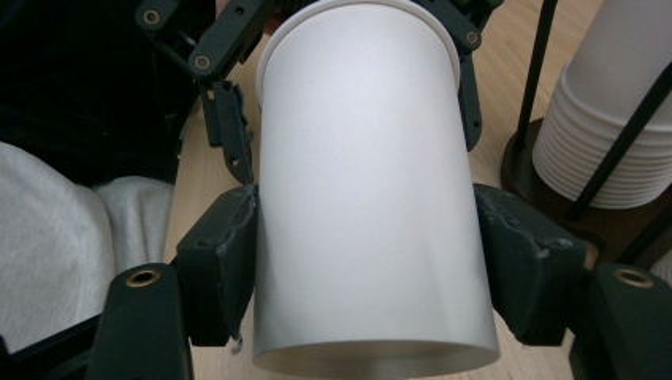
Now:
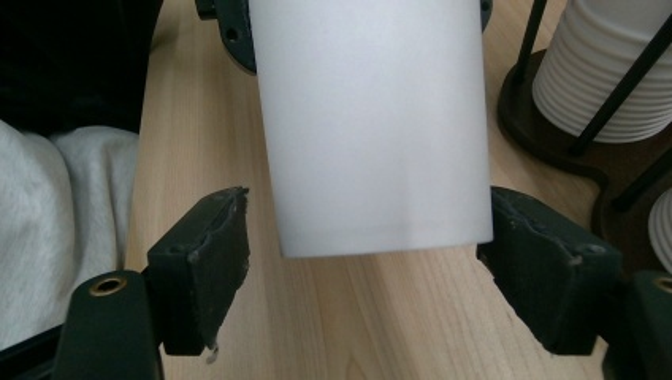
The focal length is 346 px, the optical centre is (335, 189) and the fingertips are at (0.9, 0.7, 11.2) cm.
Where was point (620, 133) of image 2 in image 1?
[615, 200]
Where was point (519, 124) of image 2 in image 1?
[520, 187]
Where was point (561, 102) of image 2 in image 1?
[557, 170]
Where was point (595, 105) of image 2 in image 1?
[586, 174]
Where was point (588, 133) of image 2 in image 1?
[584, 198]
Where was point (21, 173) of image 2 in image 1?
[73, 218]
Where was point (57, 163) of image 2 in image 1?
[101, 210]
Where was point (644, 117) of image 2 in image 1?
[635, 186]
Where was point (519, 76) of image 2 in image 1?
[520, 143]
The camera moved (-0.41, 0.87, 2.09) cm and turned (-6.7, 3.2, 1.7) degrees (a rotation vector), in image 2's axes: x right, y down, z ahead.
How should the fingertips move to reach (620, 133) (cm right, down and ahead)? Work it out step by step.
Same point in image 1: (615, 200)
Lens distortion: small
Without the rotation = (615, 200) rotated by (6.7, -3.2, -1.7) degrees = (585, 152)
Disparity in x = 585 - 620 = -35 px
Pixels from centre = 585 - 335 = 250 px
Depth = (focal length * move right - pixels from centre * move ahead) / disparity = (346 * (-0.41) - 250 * 2.09) / (-35) = (-141.86 - 522.5) / (-35) = -664.36 / (-35) = 19.0 cm
Right of the camera ≈ 15.9 cm
Down from the camera ≈ -3.1 cm
Offset = (right, down, depth) - fingertips = (15.9, -3.1, 19.0) - (0.9, 0.7, 11.2) = (15.0, -3.8, 7.8) cm
Between the fingers? no
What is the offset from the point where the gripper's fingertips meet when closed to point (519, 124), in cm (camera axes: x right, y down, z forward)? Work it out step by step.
Same point in image 1: (520, 187)
Lens distortion: small
Without the rotation = (520, 187) rotated by (6.7, -3.2, -1.7) degrees = (497, 142)
Disparity in x = 497 - 519 = -22 px
Pixels from centre = 497 - 335 = 162 px
Depth = (focal length * move right - pixels from centre * move ahead) / disparity = (346 * (-0.41) - 162 * 2.09) / (-22) = (-141.86 - 338.58) / (-22) = -480.44 / (-22) = 21.8 cm
Right of the camera = (x - centre x) * depth / focal length = (519 - 335) * 21.8 / 346 = 11.6 cm
Down from the camera = (y - centre y) * depth / focal length = (124 - 189) * 21.8 / 346 = -4.1 cm
Offset = (right, down, depth) - fingertips = (11.6, -4.1, 21.8) - (0.9, 0.7, 11.2) = (10.7, -4.8, 10.6) cm
Between the fingers? no
